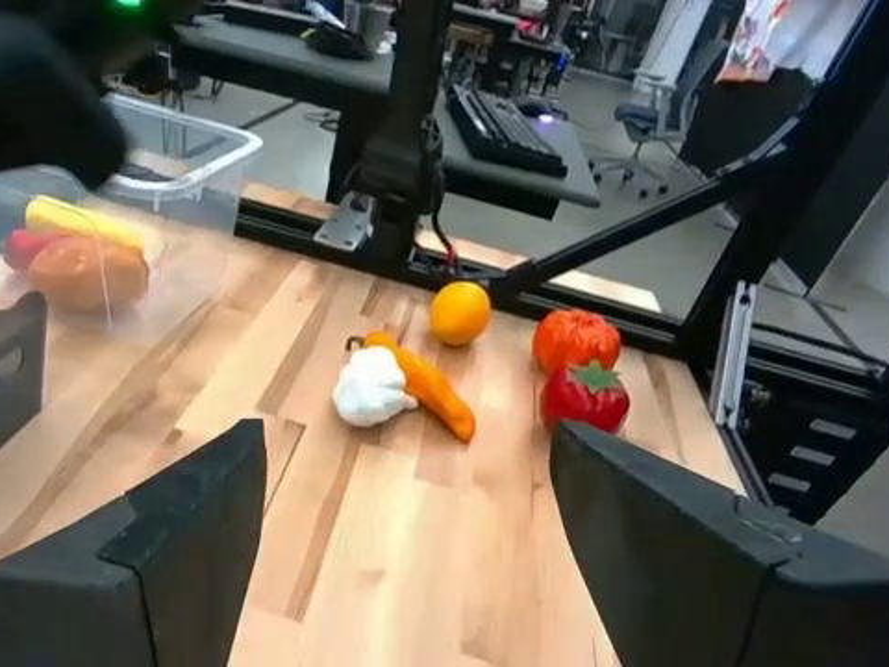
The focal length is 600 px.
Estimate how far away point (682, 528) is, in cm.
7.0
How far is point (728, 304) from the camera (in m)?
0.618
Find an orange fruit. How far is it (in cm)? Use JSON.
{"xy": [460, 306], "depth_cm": 57.8}
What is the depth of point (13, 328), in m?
0.361
